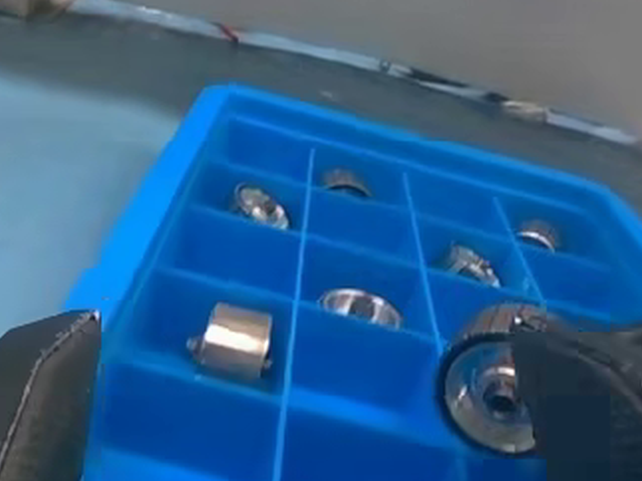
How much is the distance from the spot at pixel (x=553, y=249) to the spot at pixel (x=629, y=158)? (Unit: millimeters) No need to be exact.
Approx. 365 mm.
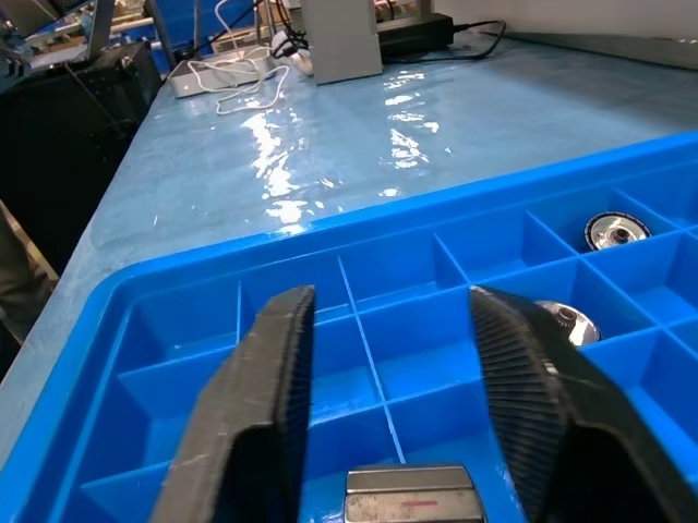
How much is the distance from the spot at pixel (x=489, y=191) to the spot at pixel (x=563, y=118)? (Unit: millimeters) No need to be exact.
Approx. 274 mm.
